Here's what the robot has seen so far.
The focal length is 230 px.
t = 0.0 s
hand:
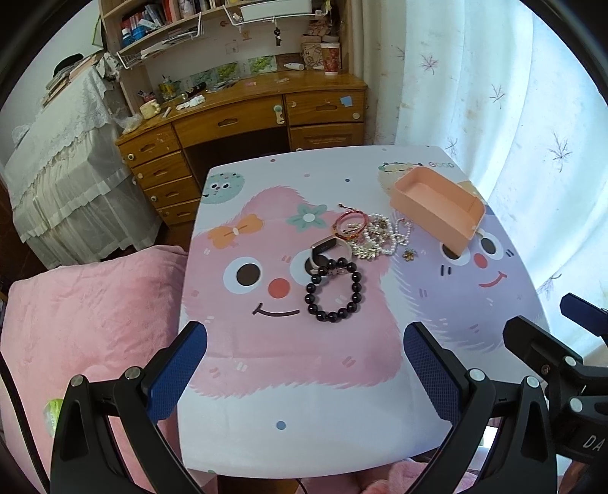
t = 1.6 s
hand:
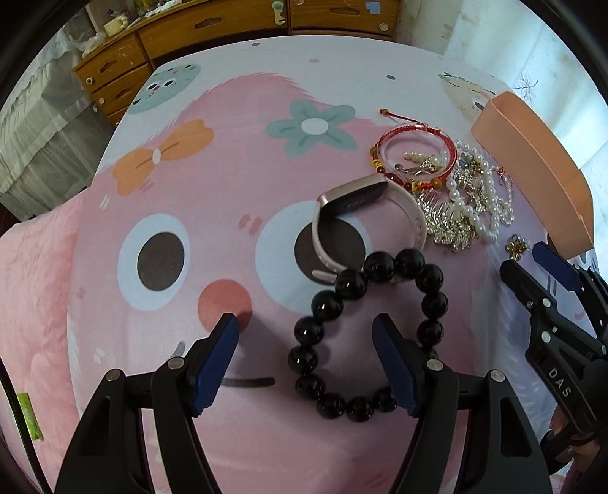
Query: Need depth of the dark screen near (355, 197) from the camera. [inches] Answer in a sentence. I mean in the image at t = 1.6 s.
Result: In camera coordinates, the dark screen near (355, 197) has a depth of 5.0 inches.
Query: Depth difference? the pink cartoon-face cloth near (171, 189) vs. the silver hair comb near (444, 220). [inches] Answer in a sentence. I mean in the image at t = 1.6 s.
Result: Along the optical axis, the pink cartoon-face cloth near (171, 189) lies beyond the silver hair comb near (444, 220) by 0.8 inches.
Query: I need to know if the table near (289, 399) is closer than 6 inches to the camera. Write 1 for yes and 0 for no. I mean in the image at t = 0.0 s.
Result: 0
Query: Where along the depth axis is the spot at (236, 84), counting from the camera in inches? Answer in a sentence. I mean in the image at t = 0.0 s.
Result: The spot at (236, 84) has a depth from the camera of 35.4 inches.
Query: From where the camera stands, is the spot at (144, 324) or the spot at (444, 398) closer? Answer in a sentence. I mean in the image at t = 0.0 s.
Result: Comparing the spot at (144, 324) and the spot at (444, 398), the smaller distance from the camera belongs to the spot at (444, 398).
